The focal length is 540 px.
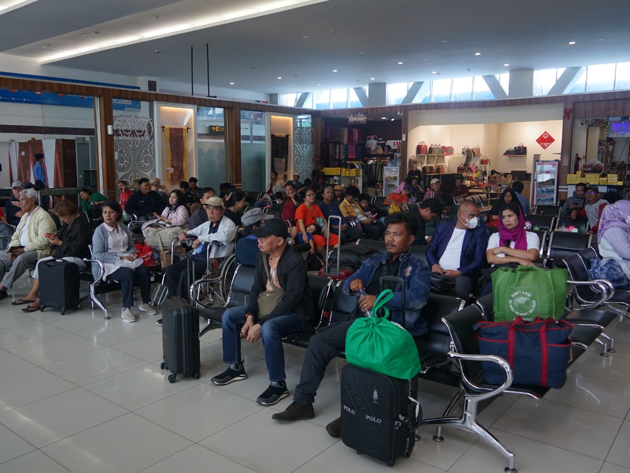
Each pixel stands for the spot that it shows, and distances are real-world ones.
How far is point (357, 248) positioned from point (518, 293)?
9.28 feet

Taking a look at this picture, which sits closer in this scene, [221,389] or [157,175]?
[221,389]

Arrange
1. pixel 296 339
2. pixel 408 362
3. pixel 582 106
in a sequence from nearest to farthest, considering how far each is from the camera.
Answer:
pixel 408 362
pixel 296 339
pixel 582 106

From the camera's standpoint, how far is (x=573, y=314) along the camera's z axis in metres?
4.34

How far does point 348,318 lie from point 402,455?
3.52 ft

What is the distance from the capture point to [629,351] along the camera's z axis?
4.75 metres

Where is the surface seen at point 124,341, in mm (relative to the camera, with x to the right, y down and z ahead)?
(-1743, 956, 4872)

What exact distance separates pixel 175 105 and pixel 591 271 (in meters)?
10.2

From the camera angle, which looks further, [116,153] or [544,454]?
[116,153]

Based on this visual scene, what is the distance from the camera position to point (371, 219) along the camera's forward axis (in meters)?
8.55

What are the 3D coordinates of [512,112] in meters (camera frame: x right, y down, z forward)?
(5.40, -3.40, 15.15)

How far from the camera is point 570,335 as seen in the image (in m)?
3.70

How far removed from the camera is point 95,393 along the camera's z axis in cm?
374

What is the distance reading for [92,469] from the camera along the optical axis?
2800mm

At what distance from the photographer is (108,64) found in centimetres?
1470

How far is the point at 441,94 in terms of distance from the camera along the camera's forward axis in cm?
1811

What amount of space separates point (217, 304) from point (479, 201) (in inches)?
300

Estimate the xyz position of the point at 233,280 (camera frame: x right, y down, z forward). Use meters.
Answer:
(-0.68, 0.37, 4.51)

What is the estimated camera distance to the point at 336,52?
12783 mm

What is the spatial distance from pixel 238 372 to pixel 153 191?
6.43 meters

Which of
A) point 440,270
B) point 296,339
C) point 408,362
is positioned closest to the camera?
point 408,362

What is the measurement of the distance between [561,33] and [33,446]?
37.7ft

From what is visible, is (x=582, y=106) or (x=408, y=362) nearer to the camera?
(x=408, y=362)
